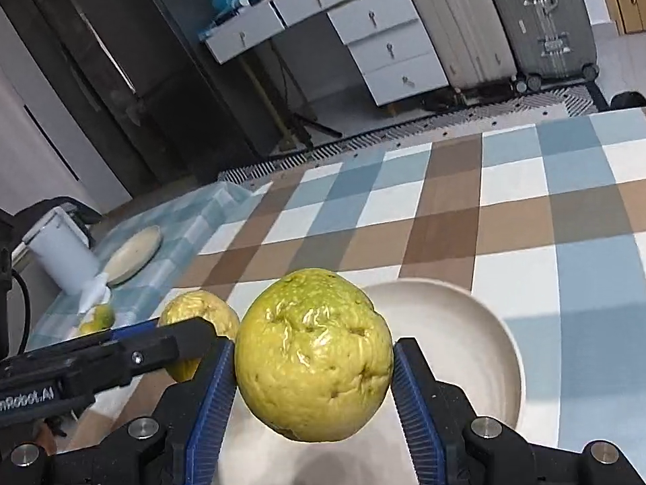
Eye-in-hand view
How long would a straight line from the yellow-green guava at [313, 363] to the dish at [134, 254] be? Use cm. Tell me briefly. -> Somewhere around 101.5 cm.
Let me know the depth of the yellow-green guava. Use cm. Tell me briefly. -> Close to 10.4 cm.
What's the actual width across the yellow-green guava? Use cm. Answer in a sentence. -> I'd estimate 4.7 cm.
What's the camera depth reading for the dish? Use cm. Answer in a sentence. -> It's 100.8 cm away.
